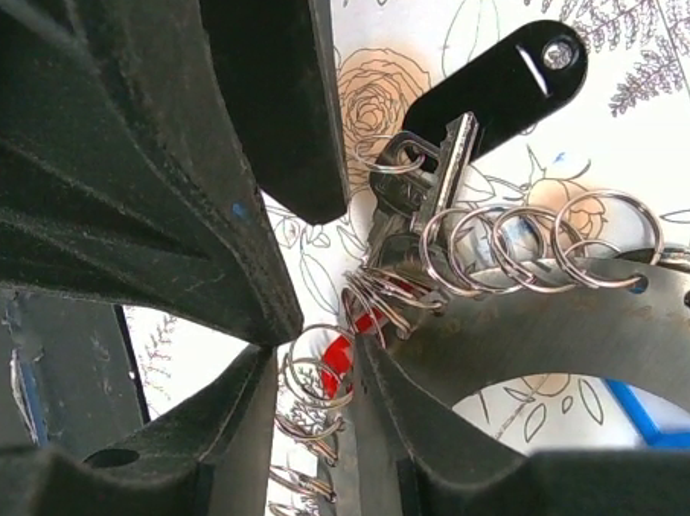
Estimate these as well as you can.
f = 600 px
Distance, the point at <670, 67> to the point at <381, 500>, in inches? -> 4.4 inches
How far back from the point at <381, 500> is the point at <258, 312> along the optical axis, in inches? -> 1.1 inches
How far from the camera would you say the point at <488, 321> is, in inches? -> 6.0 inches
